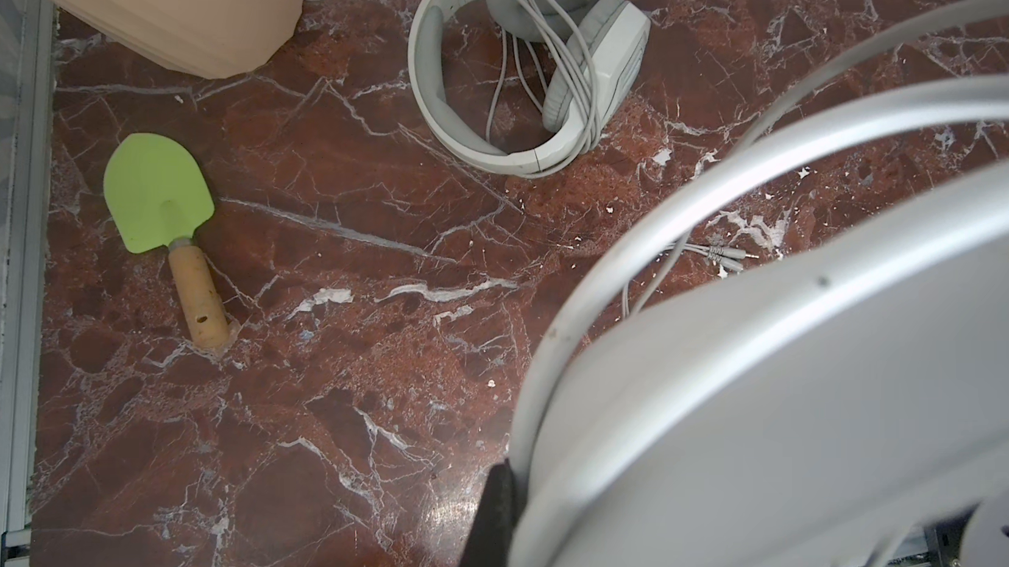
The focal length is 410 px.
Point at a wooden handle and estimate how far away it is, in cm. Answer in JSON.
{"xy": [189, 264], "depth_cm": 32.6}
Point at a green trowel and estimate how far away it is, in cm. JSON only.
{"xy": [153, 180], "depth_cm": 34.7}
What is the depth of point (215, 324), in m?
0.313
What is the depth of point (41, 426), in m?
0.318
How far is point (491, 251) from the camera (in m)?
0.382
